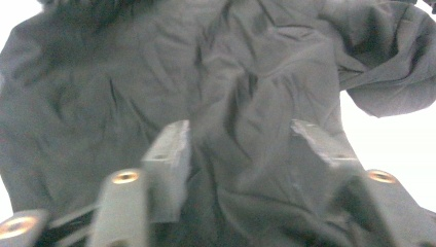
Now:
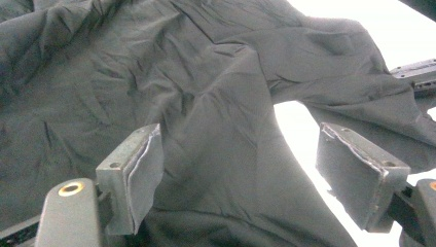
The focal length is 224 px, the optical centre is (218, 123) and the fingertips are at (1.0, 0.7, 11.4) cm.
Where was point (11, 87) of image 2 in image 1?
[81, 36]
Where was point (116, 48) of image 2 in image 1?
[181, 13]
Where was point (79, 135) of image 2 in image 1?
[145, 99]
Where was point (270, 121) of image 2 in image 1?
[336, 114]
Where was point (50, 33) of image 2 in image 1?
out of view
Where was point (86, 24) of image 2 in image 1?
out of view
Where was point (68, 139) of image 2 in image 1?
[134, 101]
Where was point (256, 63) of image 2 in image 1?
[329, 51]
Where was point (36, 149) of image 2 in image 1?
[102, 106]
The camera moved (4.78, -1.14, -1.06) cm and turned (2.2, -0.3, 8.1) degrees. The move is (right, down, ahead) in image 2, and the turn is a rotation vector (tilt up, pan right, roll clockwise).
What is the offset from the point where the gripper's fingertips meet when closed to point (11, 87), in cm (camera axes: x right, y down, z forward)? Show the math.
In image 1: (81, 36)
Lens distortion: small
Corrected for the turn = (81, 36) rotated by (-2.2, 0.3, -8.1) degrees = (74, 66)
Parallax in x = 74 - 11 = 63 px
Pixels from centre = 74 - 218 = -144 px
Depth = (focal length * move right - pixels from centre * move ahead) / parallax = (224 * 4.78 - (-144) * (-1.06)) / 63 = (1070.72 - 152.64) / 63 = 918.08 / 63 = 14.6 cm
Right of the camera = (x - centre x) * depth / focal length = (11 - 218) * 14.6 / 224 = -13.5 cm
Down from the camera = (y - centre y) * depth / focal length = (87 - 123) * 14.6 / 224 = -2.3 cm
Offset = (right, down, depth) - fingertips = (-13.5, -2.3, 14.6) - (1.0, 0.7, 11.4) = (-14.5, -3.0, 3.2) cm
Would closing now pinch that exact spot? no
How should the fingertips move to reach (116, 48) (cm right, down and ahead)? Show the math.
In image 1: (181, 13)
Lens distortion: small
Corrected for the turn = (181, 13) rotated by (-2.2, 0.3, -8.1) degrees = (169, 30)
Parallax in x = 169 - 116 = 53 px
Pixels from centre = 169 - 218 = -49 px
Depth = (focal length * move right - pixels from centre * move ahead) / parallax = (224 * 4.78 - (-49) * (-1.06)) / 53 = (1070.72 - 51.94) / 53 = 1018.78 / 53 = 19.2 cm
Right of the camera = (x - centre x) * depth / focal length = (116 - 218) * 19.2 / 224 = -8.7 cm
Down from the camera = (y - centre y) * depth / focal length = (48 - 123) * 19.2 / 224 = -6.4 cm
Offset = (right, down, depth) - fingertips = (-8.7, -6.4, 19.2) - (1.0, 0.7, 11.4) = (-9.7, -7.1, 7.8) cm
Would closing now pinch that exact spot? no
